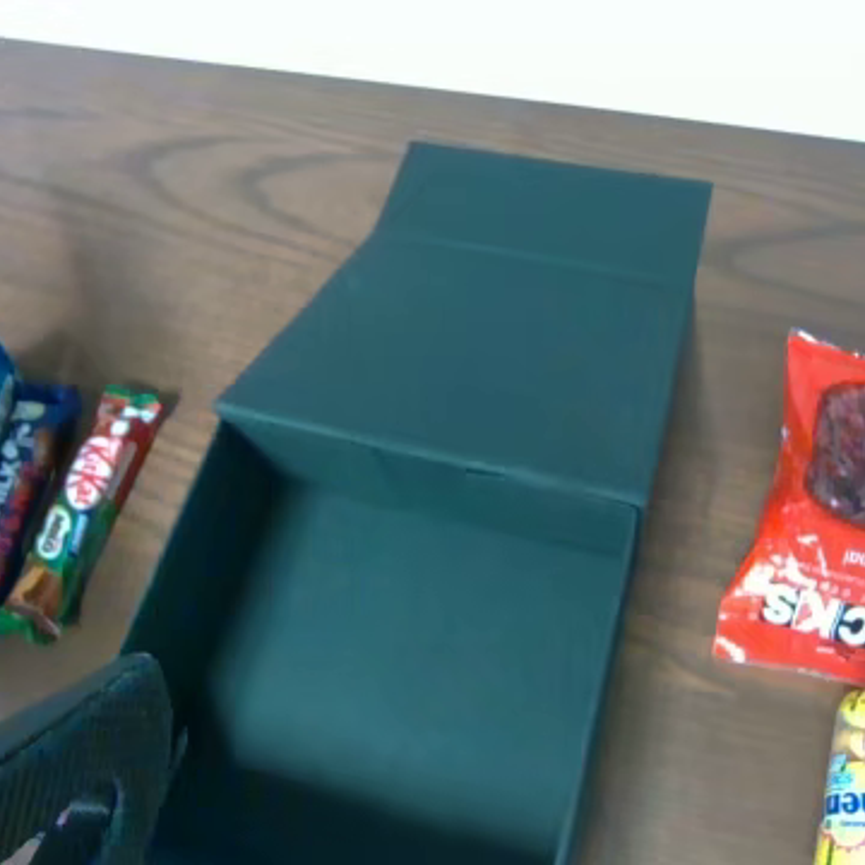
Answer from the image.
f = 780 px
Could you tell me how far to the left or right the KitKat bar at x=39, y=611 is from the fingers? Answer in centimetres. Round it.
left by 25cm

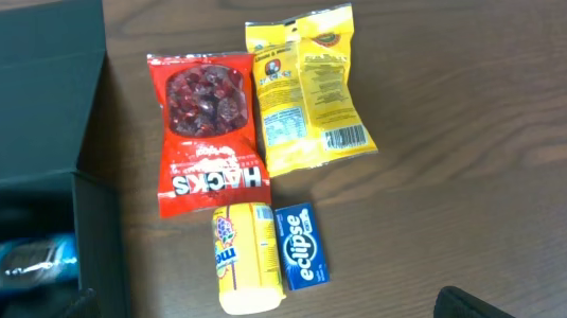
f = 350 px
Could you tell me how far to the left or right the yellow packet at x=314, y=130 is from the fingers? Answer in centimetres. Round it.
right by 5cm

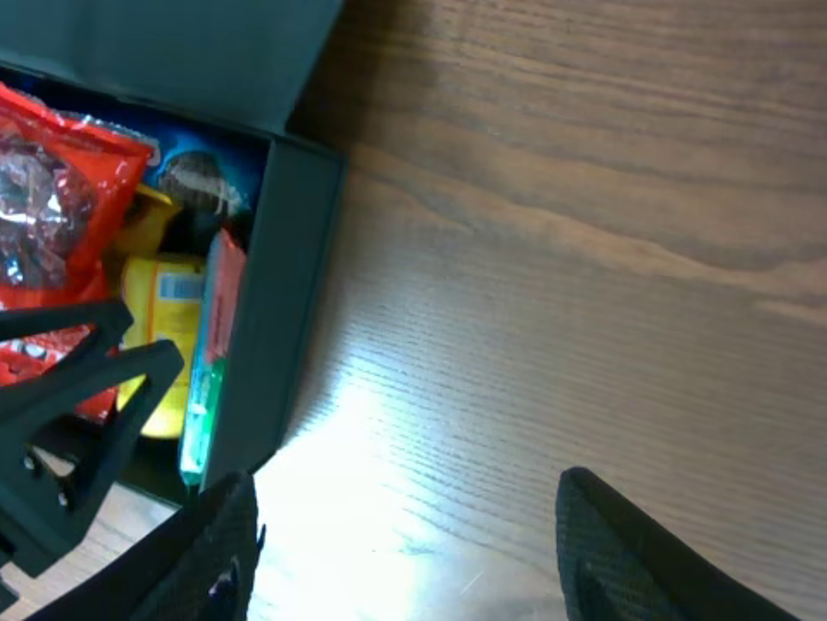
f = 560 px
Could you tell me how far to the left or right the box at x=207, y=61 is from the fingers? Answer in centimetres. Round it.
left by 8cm

